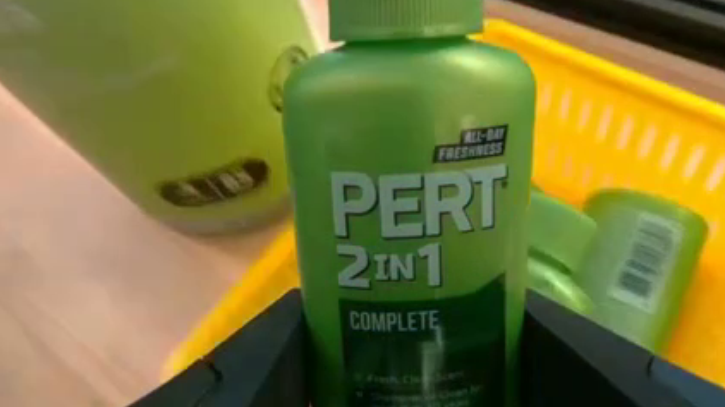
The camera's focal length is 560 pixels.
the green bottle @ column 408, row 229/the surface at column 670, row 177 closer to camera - the green bottle @ column 408, row 229
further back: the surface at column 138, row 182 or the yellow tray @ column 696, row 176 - the surface at column 138, row 182
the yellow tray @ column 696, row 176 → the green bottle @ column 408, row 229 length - 5.1in
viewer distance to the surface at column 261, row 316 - 3.6in
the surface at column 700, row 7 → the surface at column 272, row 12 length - 6.9in
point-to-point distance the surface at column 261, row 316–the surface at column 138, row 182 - 5.1in
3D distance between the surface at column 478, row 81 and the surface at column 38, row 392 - 8.6in
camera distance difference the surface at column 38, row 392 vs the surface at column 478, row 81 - 5.5in
